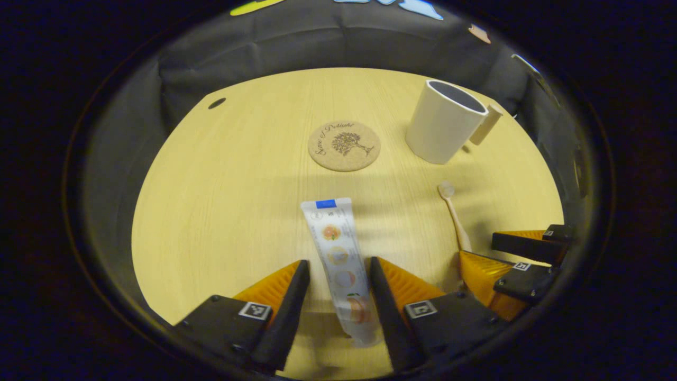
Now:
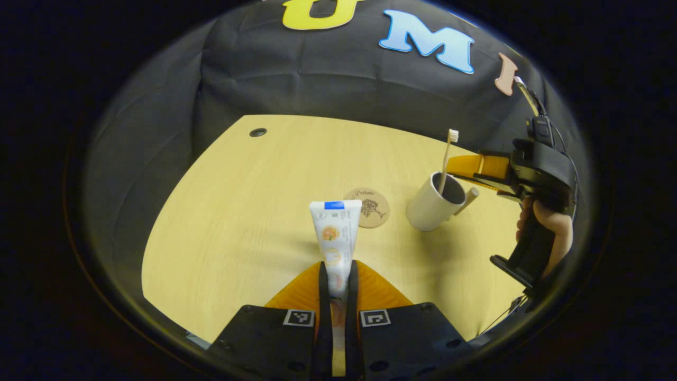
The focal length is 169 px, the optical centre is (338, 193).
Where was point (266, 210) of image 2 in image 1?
[212, 165]
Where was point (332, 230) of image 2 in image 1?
moved
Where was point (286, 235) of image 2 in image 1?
[232, 189]
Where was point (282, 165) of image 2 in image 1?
[237, 117]
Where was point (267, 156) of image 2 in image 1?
[223, 114]
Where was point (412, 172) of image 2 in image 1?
[403, 98]
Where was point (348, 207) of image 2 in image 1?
moved
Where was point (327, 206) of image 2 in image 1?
moved
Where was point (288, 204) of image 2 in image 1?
[238, 151]
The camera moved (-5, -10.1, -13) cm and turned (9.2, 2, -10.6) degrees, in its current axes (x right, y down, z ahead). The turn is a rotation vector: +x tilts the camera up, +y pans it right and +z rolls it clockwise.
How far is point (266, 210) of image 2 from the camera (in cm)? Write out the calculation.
In image 1: (212, 165)
Lens distortion: too large to triangulate
Estimated depth ~ 36.3 cm
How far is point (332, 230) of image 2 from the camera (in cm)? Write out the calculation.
In image 1: it moved, so can't triangulate
Estimated depth ~ 11.3 cm
